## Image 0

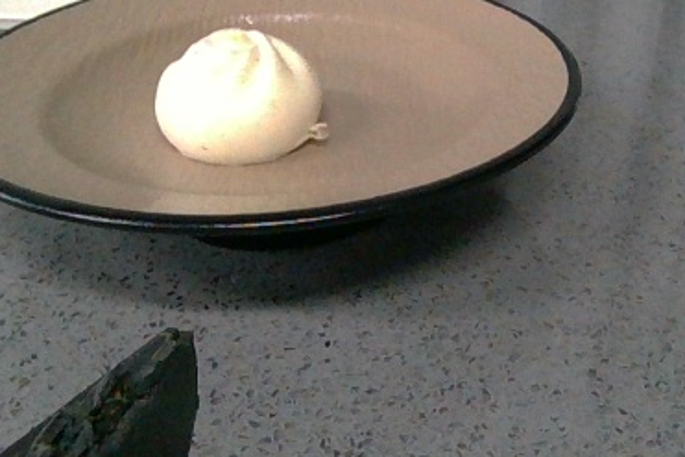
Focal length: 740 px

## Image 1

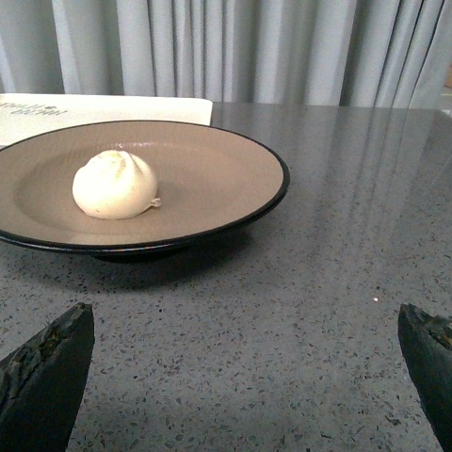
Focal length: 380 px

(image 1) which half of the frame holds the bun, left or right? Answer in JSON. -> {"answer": "left"}
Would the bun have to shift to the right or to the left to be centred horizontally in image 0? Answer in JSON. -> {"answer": "right"}
